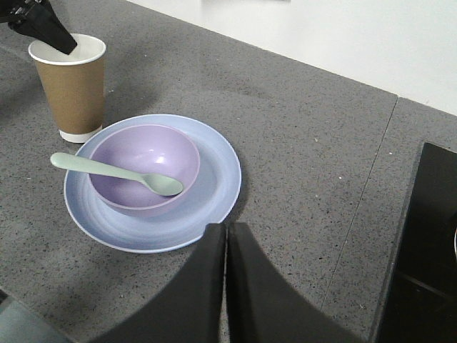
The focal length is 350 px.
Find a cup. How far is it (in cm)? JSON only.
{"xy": [72, 78], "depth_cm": 43.2}
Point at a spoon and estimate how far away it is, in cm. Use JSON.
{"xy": [162, 185], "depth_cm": 44.8}
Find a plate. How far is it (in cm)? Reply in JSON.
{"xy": [210, 200], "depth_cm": 45.4}
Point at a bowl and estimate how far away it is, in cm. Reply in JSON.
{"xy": [146, 148], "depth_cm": 47.9}
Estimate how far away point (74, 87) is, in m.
0.44
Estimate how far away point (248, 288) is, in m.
0.08
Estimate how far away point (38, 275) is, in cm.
38.4
